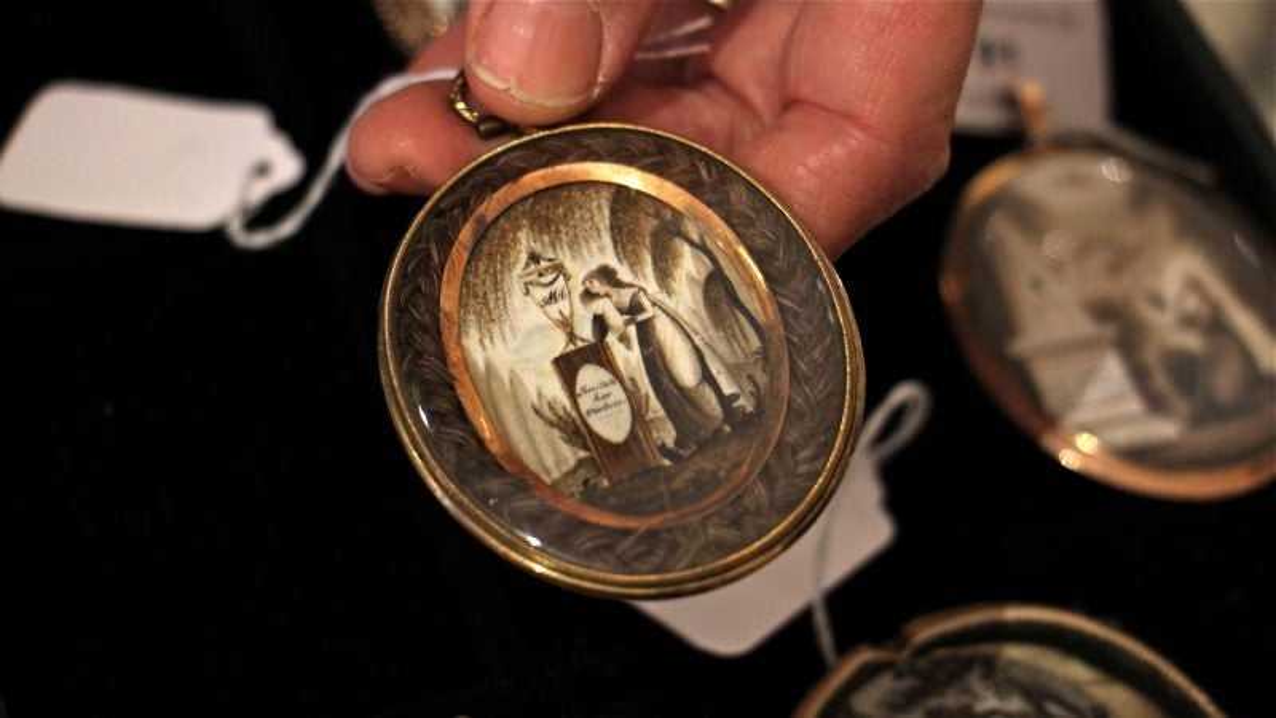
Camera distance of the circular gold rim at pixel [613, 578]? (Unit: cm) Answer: 20
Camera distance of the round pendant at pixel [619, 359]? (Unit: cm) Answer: 21
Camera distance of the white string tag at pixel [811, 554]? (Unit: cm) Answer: 26
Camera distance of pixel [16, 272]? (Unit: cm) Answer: 26
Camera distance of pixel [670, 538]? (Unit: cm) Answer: 20
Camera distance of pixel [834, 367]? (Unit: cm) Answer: 21
